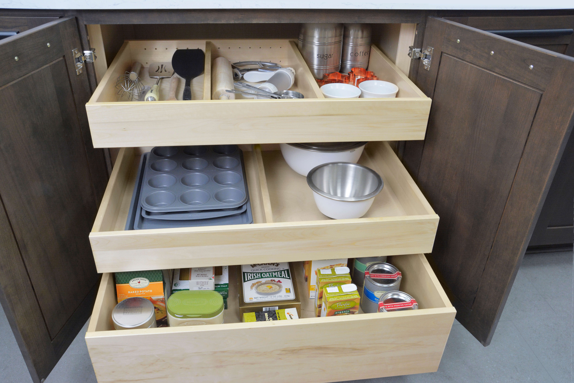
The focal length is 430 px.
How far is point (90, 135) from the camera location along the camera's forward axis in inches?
47.7

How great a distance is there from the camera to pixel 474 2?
1.12m

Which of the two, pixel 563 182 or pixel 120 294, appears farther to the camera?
pixel 563 182

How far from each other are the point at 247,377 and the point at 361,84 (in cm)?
88

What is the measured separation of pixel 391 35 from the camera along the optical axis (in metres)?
1.35

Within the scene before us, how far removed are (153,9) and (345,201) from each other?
26.2 inches

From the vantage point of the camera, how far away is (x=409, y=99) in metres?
1.08

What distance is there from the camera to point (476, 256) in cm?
115

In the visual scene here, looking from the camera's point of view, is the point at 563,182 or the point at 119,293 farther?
the point at 563,182

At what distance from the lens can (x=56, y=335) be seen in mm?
1144

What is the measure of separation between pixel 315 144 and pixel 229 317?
562 mm

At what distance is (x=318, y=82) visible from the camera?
4.50ft

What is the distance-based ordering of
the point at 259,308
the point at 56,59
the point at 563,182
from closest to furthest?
1. the point at 56,59
2. the point at 259,308
3. the point at 563,182

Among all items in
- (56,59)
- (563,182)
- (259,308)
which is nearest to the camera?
(56,59)

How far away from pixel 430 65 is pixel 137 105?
783 mm

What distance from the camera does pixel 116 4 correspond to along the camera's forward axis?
1.02 m

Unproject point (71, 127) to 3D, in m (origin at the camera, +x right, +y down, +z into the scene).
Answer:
(-0.56, -0.16, 1.11)

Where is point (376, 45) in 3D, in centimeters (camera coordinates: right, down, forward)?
(31, -50, 149)

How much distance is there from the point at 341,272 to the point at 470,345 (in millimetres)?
495

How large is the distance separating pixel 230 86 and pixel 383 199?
21.8 inches

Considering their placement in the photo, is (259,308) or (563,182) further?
(563,182)

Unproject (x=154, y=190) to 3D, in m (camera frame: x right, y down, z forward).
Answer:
(-0.36, 0.00, 1.16)

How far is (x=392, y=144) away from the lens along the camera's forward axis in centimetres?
146
